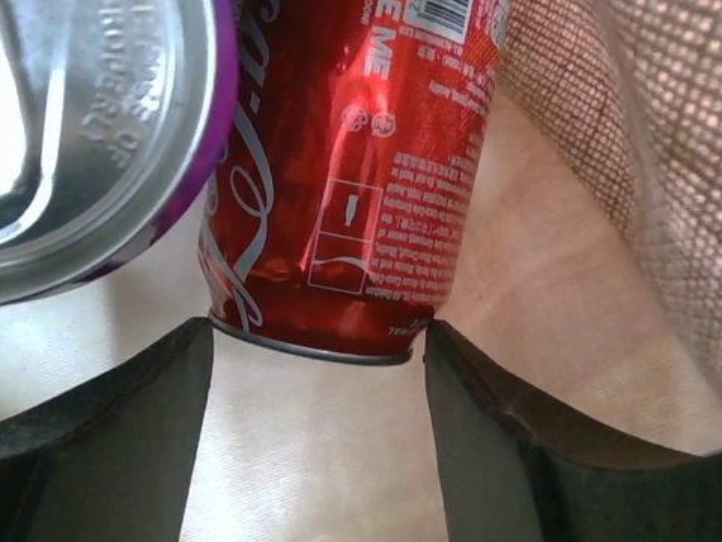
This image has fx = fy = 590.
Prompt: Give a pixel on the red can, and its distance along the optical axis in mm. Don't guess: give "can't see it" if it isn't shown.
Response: (348, 128), 113mm

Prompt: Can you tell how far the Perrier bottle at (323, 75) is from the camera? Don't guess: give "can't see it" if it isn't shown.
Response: can't see it

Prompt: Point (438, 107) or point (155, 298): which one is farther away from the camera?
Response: Point (155, 298)

